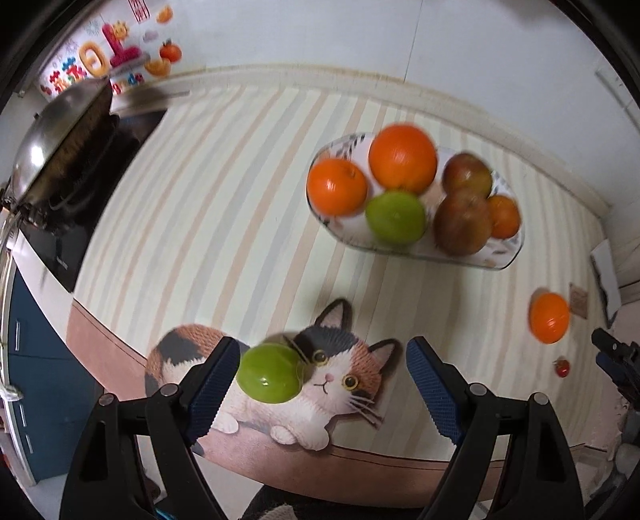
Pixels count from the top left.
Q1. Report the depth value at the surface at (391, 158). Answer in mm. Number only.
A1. 214

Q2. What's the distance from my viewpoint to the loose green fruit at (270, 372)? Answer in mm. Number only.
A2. 184

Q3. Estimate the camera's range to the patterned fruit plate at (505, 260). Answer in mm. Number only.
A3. 228

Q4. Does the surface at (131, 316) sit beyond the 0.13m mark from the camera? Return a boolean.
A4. True

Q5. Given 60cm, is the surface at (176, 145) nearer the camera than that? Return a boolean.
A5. True

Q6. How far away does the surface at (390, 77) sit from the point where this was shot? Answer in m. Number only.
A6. 0.284

